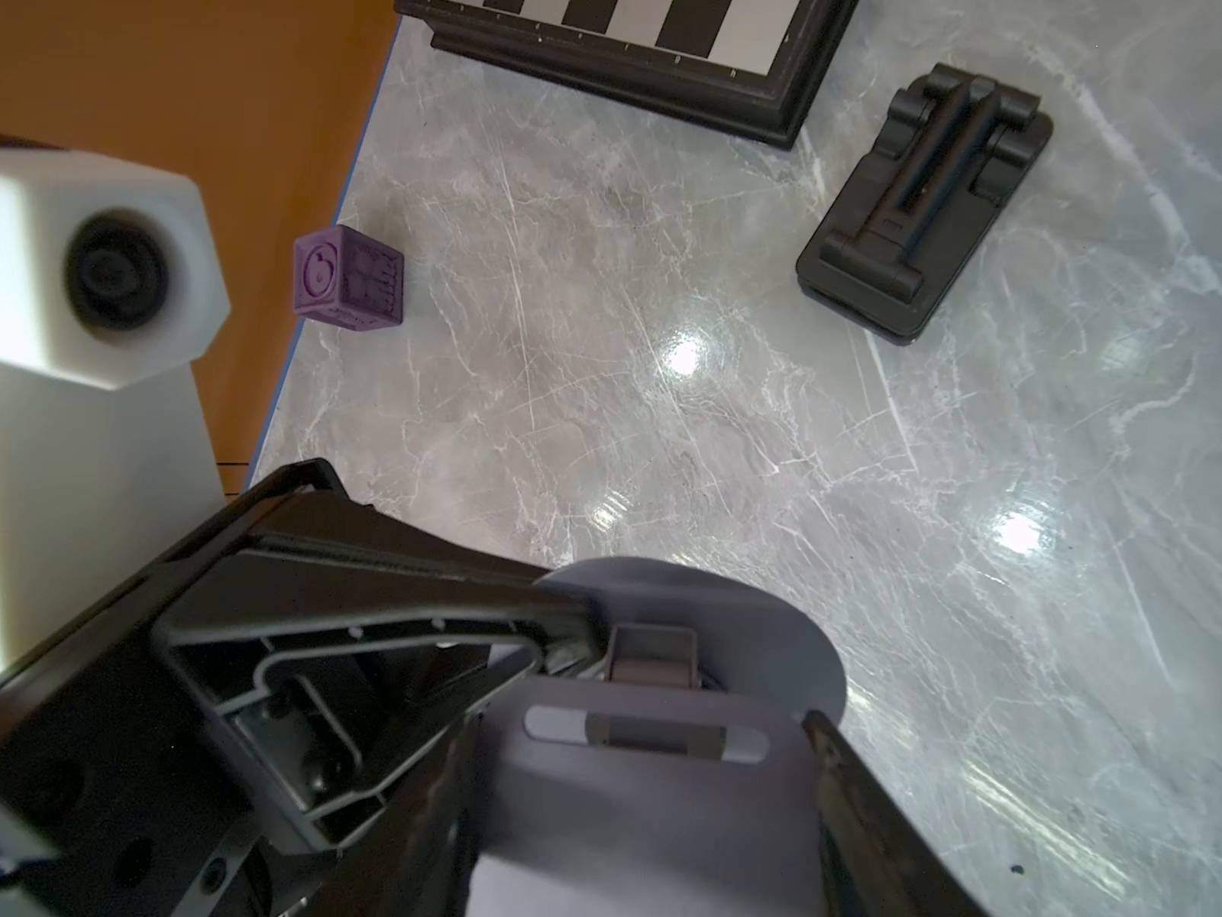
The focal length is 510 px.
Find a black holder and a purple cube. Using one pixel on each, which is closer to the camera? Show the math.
Black holder: at (942, 170), depth ≈ 23.7 cm
Purple cube: at (346, 269), depth ≈ 37.4 cm
Depths: 23.7 < 37.4
Closer: black holder
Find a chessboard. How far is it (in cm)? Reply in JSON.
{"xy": [722, 65], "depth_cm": 27.4}
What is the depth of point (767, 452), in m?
0.295
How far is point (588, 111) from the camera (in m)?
0.352
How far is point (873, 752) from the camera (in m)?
0.267
